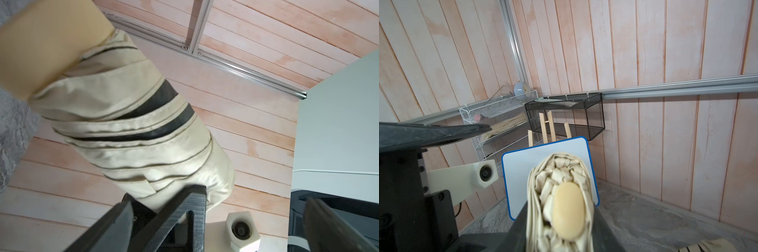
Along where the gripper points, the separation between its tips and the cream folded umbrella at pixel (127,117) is 2.3 cm.
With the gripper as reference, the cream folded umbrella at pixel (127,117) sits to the left.
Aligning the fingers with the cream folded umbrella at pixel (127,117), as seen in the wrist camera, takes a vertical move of 3.5 cm up.
